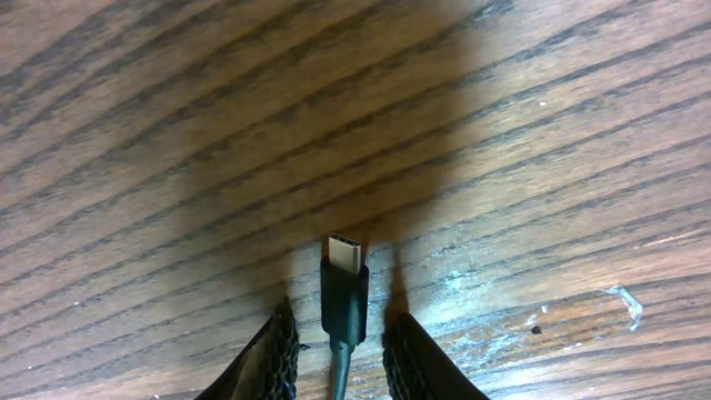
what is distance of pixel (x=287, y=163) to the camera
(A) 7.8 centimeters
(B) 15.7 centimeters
A
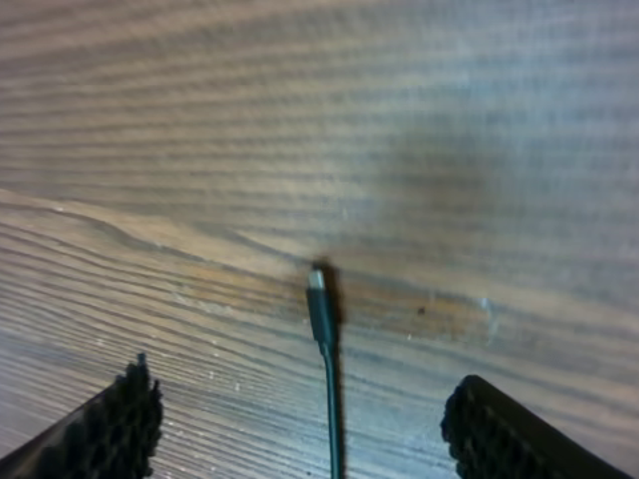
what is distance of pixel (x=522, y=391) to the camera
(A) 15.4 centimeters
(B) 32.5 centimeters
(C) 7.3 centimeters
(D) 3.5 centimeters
A
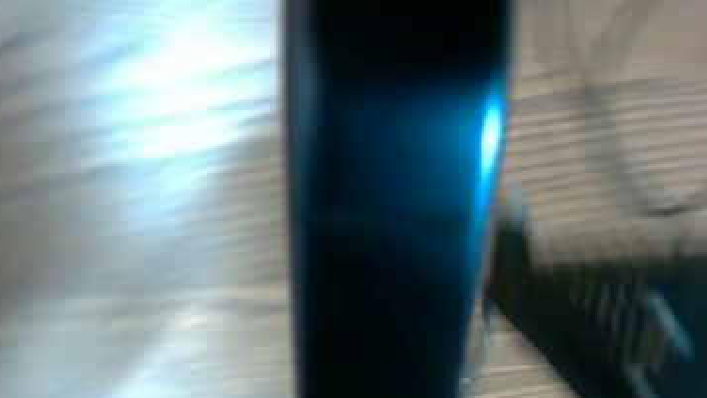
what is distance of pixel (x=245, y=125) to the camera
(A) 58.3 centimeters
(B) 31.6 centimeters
B
